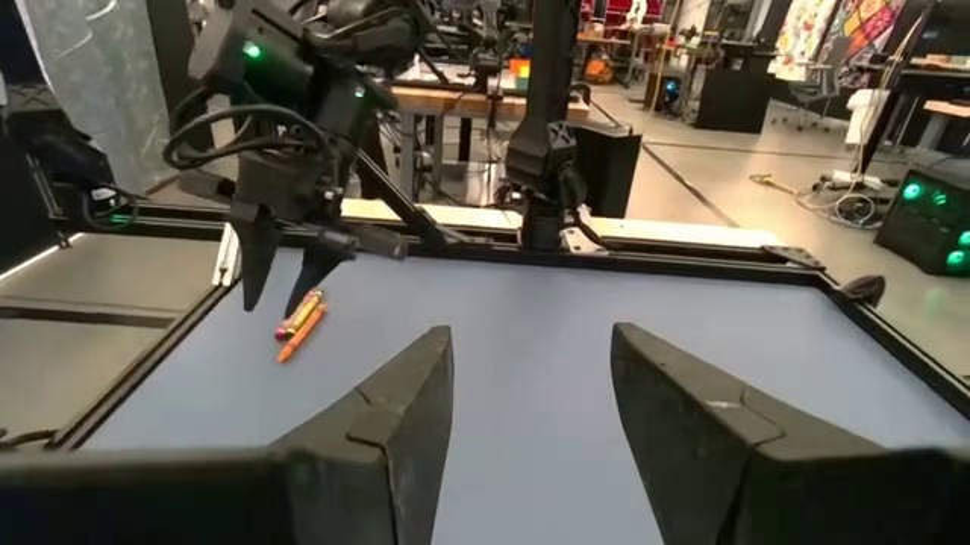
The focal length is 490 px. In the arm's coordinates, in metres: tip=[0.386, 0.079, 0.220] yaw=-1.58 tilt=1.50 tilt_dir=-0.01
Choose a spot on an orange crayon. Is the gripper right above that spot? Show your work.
Orange crayon: pixel (319, 312)
Where the gripper would land: below the picture
Error right in the picture ≈ -0.166 m
Error up in the picture ≈ 0.342 m
Picture right, in the arm's axes = (cos(yaw), sin(yaw)) = (cos(-1.58), sin(-1.58)) = (-0.009, -1.000)
Picture up, in the arm's axes = (-sin(yaw), cos(yaw)) = (1.000, -0.009)
Move = error right * picture right + error up * picture up = -0.166 * (-0.009, -1.000) + 0.342 * (1.000, -0.009) = (0.343, 0.163) m
Goal = tip + move = (0.386, 0.079) + (0.343, 0.163) = (0.729, 0.242) m
Distance to move = sqrt(0.343^2 + 0.163^2) = 0.380 m
Lined up (within 0.02 m)? 0.380 >= 0.02, so no
